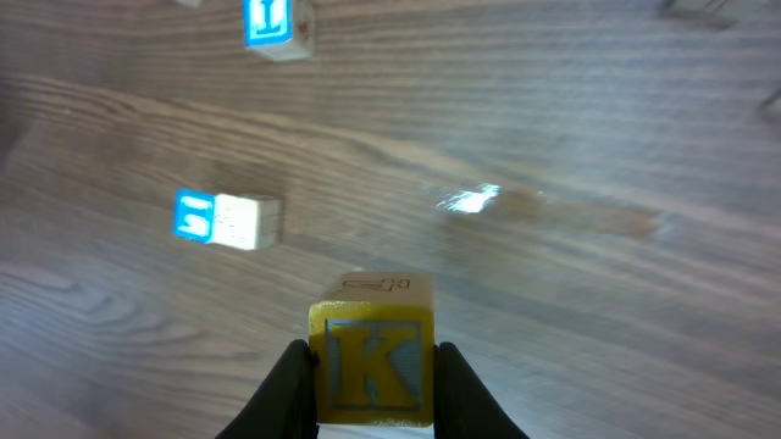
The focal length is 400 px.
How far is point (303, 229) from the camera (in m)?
0.260
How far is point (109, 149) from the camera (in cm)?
30.5
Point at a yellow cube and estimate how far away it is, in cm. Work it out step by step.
Location: (372, 316)
Edges: (311, 348), (432, 350)
Size in the image = √((432 - 311)² + (350 - 348)²) = 121 px
Physical size ≈ 2.6 cm
Depth = focal length · physical size / size in the image = 400 · 2.6 / 121 = 8.6 cm
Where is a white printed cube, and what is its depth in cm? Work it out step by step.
Location: (277, 18)
Edges: (245, 30), (314, 30)
Size in the image = 314 - 245 = 69 px
Physical size ≈ 4.0 cm
Depth = focal length · physical size / size in the image = 400 · 4.0 / 69 = 23.2 cm
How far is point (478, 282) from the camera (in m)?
0.229
